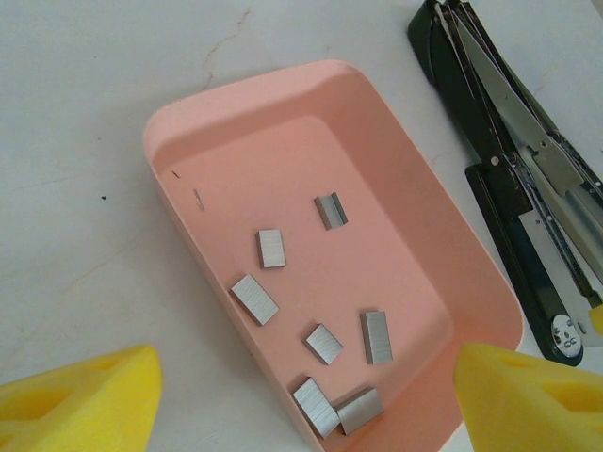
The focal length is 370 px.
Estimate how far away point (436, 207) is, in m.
0.21
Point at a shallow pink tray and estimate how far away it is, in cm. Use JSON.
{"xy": [260, 145], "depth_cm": 21.4}
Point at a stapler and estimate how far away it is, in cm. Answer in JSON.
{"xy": [537, 190], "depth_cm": 25.3}
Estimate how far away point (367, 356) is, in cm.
19.5
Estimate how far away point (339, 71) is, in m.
0.20
